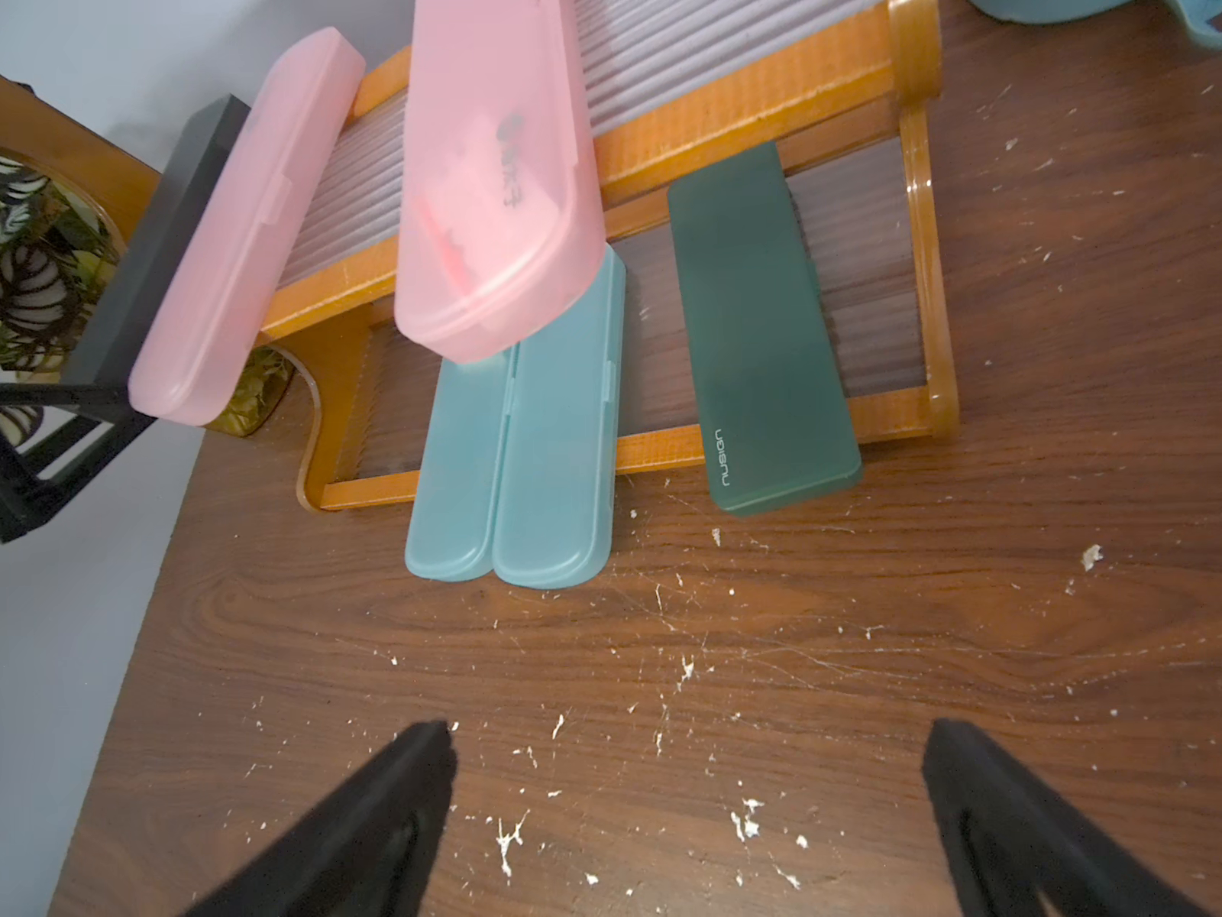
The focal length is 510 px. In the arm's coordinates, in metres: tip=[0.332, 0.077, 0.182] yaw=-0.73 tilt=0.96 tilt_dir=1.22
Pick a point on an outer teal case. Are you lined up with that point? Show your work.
Outer teal case: pixel (555, 501)
Spot straight below the gripper: (842, 720)
Offset right in the picture ≈ -0.139 m
Offset up in the picture ≈ 0.104 m
Picture right, in the arm's axes = (cos(yaw), sin(yaw)) = (cos(-0.73), sin(-0.73)) = (0.745, -0.667)
Picture up, in the arm's axes = (-sin(yaw), cos(yaw)) = (0.667, 0.745)
Move = offset right * picture right + offset up * picture up = -0.139 * (0.745, -0.667) + 0.104 * (0.667, 0.745) = (-0.034, 0.170) m
New position = tip + move = (0.332, 0.077) + (-0.034, 0.170) = (0.298, 0.247) m
Length of the move = sqrt((-0.034)^2 + 0.170^2) = 0.173 m
Lined up (within 0.02 m)? 0.173 >= 0.02, so no
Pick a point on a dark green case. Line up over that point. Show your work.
Dark green case: pixel (769, 390)
Spot straight below the gripper: (842, 720)
Offset right in the picture ≈ -0.007 m
Offset up in the picture ≈ 0.134 m
Picture right, in the arm's axes = (cos(yaw), sin(yaw)) = (cos(-0.73), sin(-0.73)) = (0.745, -0.667)
Picture up, in the arm's axes = (-sin(yaw), cos(yaw)) = (0.667, 0.745)
Move = offset right * picture right + offset up * picture up = -0.007 * (0.745, -0.667) + 0.134 * (0.667, 0.745) = (0.084, 0.104) m
New position = tip + move = (0.332, 0.077) + (0.084, 0.104) = (0.416, 0.181) m
Length of the move = sqrt(0.084^2 + 0.104^2) = 0.134 m
Lined up before moving (within 0.02 m)? 0.134 >= 0.02, so no
